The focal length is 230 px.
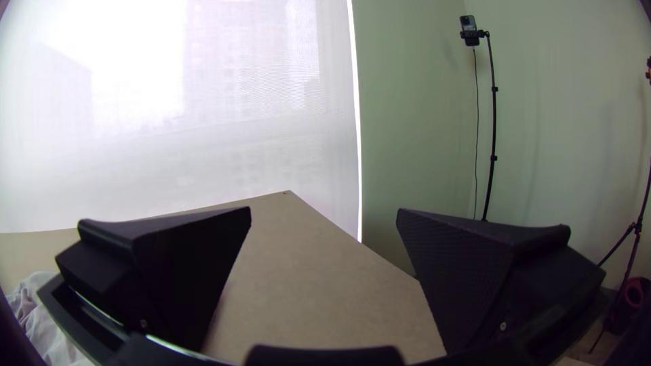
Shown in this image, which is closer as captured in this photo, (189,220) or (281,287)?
(189,220)

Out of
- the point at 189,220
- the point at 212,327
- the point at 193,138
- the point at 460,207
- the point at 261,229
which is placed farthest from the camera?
the point at 460,207

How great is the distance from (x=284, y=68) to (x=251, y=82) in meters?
0.099

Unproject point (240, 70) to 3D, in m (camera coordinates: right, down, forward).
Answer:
(-0.214, -0.214, 0.542)

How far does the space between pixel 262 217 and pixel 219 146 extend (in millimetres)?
225

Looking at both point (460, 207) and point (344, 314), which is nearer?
point (344, 314)

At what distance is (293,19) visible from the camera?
1.919 feet

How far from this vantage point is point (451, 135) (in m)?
0.986

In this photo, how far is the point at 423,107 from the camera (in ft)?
2.863

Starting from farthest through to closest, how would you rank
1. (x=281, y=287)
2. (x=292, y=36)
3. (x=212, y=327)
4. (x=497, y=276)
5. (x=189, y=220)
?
(x=292, y=36)
(x=281, y=287)
(x=212, y=327)
(x=189, y=220)
(x=497, y=276)

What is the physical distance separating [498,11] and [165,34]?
1.404 m

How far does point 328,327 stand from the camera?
0.616 ft

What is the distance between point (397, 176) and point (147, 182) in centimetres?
83.3

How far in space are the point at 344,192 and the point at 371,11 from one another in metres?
0.641

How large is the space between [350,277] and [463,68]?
1.131 m

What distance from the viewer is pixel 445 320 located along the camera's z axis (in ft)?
0.192

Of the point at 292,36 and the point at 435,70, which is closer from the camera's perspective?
the point at 292,36

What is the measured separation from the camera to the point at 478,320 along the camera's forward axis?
4.3 centimetres

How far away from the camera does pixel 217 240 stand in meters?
0.075

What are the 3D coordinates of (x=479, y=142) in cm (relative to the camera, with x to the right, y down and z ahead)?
(84.0, -6.4, 105.8)

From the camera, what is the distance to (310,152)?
67.7 cm

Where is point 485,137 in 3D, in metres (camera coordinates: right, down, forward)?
(0.856, -0.092, 1.019)

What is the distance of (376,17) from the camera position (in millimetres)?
715
